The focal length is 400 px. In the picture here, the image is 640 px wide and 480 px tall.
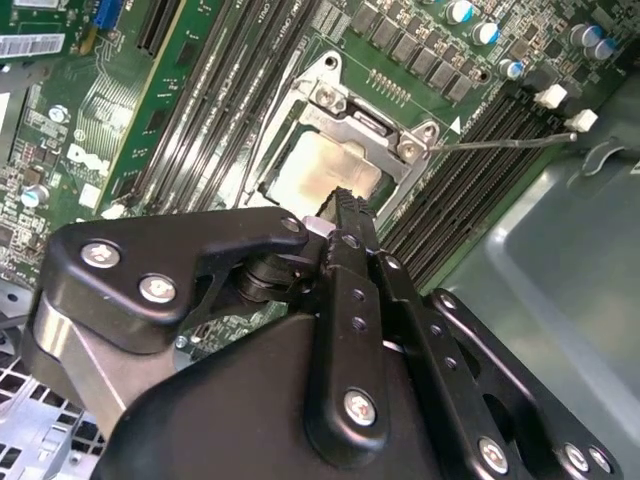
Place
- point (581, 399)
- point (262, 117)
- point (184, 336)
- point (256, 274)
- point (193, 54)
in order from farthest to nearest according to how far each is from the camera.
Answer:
point (184, 336)
point (262, 117)
point (193, 54)
point (581, 399)
point (256, 274)

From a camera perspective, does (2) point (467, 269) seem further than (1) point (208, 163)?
Yes

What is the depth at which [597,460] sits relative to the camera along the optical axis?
8.1cm

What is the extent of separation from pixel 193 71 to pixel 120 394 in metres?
0.145

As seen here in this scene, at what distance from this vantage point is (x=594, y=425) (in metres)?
0.129

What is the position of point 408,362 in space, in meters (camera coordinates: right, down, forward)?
(0.020, 0.028, 0.089)

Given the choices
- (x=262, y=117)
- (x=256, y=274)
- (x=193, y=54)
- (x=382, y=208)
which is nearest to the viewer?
(x=256, y=274)

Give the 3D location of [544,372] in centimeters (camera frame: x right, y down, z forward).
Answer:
(8.8, 5.2, 15.2)

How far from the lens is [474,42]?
0.554 feet

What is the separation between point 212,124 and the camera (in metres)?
0.180

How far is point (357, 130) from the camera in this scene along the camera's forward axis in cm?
17.9

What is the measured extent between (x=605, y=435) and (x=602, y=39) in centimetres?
15.6

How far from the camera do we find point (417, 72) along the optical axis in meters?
0.170

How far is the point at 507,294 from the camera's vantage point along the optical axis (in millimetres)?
187

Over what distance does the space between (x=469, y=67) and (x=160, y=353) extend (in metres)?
0.171

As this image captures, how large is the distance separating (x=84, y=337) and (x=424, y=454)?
0.061 meters

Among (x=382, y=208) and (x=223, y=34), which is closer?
(x=223, y=34)

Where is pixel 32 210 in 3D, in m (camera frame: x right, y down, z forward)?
(-0.145, -0.014, 0.199)

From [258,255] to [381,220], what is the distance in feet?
0.377

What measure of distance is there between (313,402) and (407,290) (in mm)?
58

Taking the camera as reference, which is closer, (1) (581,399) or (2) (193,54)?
(1) (581,399)

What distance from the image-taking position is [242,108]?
17.8cm

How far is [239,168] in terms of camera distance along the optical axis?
0.191 metres
